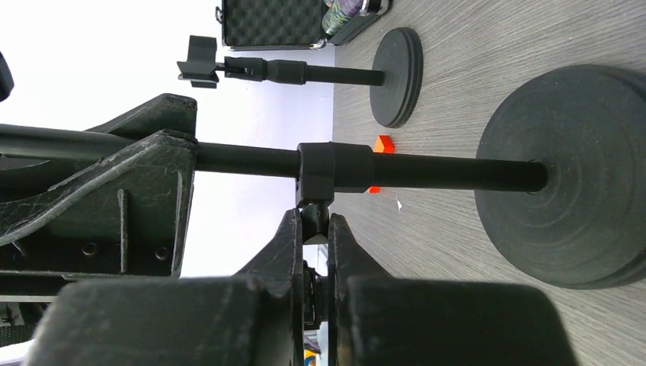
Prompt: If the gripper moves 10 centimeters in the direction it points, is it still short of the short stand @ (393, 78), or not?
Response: Yep.

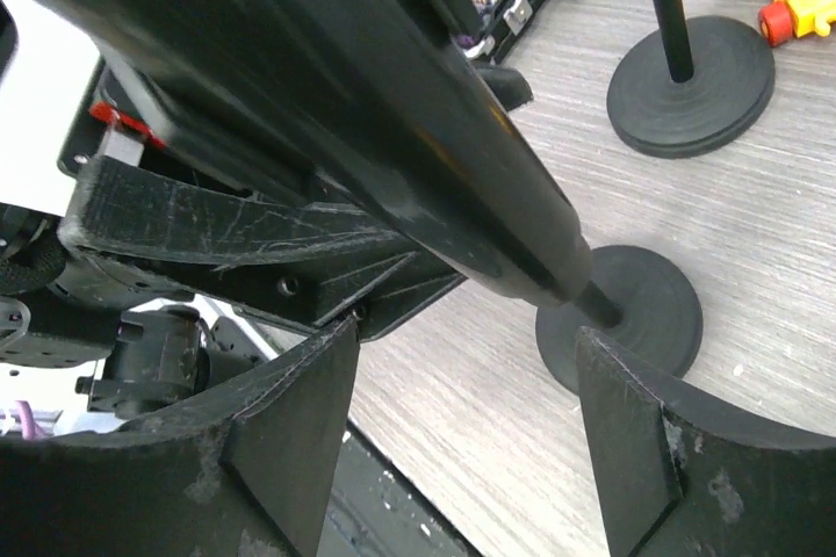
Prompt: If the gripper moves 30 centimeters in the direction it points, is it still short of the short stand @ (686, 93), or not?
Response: Nope.

